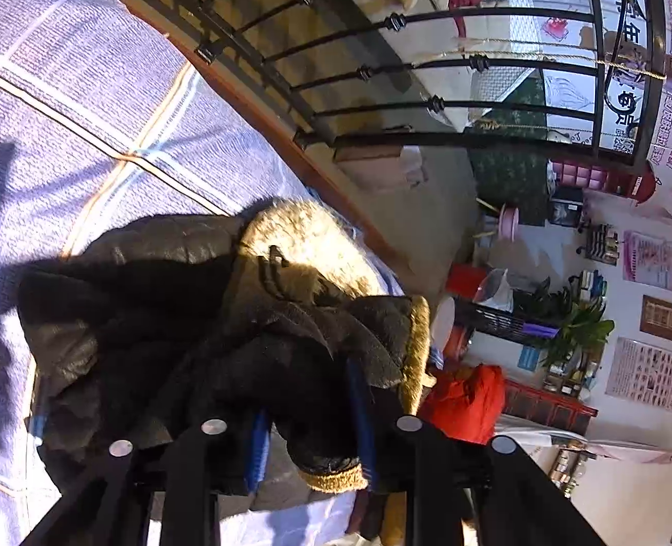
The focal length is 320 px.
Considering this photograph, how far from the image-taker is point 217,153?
0.857 ft

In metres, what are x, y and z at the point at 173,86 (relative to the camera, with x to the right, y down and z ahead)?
(-0.137, -0.165, 0.212)

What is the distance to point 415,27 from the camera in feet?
2.742

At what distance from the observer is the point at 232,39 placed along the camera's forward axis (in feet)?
1.933

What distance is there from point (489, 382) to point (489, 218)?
2959 mm

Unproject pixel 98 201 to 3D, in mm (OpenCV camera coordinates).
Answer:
(-175, -56, 182)

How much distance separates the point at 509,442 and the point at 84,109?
0.295 m

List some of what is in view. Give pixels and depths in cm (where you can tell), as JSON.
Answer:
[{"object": "black metal railing", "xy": [365, 73], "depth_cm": 66.8}, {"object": "dark quilted jacket", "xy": [150, 309]}, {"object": "blue checked bedspread", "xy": [32, 109]}, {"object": "furry collar", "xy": [309, 247]}]

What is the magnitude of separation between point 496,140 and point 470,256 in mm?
2639

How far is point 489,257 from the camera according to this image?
307.3 centimetres

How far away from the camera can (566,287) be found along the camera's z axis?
2.390m

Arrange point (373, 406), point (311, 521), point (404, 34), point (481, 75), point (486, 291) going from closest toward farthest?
point (373, 406)
point (311, 521)
point (404, 34)
point (481, 75)
point (486, 291)

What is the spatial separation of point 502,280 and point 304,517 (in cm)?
233.8

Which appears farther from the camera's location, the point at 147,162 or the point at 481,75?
the point at 481,75

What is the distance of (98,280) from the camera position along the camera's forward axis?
17.9 cm

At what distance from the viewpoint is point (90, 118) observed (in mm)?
158

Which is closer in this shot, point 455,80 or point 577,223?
point 455,80

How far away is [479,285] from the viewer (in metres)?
2.333
